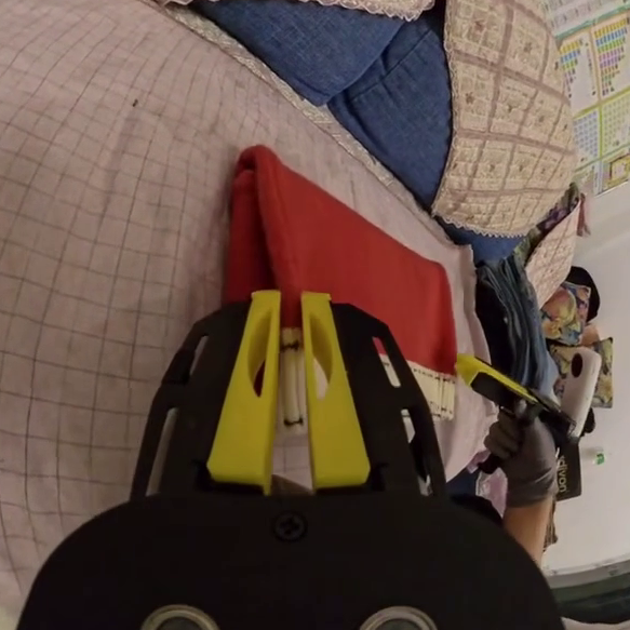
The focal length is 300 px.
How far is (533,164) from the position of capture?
2.605 feet

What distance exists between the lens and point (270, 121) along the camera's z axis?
0.37 meters

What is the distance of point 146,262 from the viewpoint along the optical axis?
195mm

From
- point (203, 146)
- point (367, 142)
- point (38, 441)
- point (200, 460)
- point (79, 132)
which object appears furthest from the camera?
point (367, 142)

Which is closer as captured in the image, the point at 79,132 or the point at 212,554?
the point at 212,554

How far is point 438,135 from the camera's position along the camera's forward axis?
615 mm

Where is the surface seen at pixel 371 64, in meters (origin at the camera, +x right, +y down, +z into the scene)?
(0.129, -0.522, 0.499)

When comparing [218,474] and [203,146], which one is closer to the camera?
[218,474]

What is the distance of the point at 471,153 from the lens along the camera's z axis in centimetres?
67.3

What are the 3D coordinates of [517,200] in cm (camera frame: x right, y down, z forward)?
(72.9, -39.0, 90.3)

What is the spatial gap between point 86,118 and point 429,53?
2.214 ft

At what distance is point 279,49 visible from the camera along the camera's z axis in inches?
15.53

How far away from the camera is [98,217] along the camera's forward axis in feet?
0.57

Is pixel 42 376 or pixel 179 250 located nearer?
pixel 42 376

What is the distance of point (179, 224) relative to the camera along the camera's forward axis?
22.3 centimetres

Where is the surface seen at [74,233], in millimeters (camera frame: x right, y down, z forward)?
(-161, -52, 158)

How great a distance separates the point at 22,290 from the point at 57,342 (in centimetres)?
3.9

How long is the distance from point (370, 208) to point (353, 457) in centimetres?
54.3

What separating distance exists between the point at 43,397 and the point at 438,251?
923mm

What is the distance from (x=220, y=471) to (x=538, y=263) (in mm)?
1838

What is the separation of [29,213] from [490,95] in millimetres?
890

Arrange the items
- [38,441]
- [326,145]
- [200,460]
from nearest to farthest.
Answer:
1. [200,460]
2. [38,441]
3. [326,145]

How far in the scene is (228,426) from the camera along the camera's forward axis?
0.235 ft
